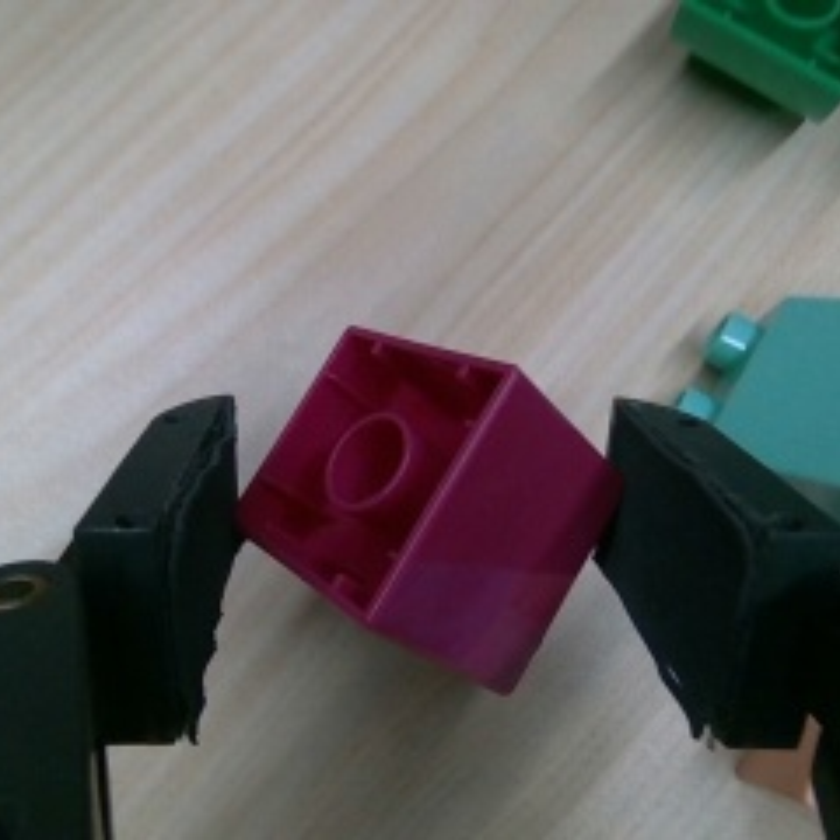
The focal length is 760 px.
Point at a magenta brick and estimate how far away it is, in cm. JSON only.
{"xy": [463, 540], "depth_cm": 8.1}
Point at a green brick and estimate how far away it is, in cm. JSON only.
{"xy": [796, 47], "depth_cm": 13.1}
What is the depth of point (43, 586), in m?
0.069
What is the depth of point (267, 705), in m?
0.123
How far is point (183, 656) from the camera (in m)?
0.076
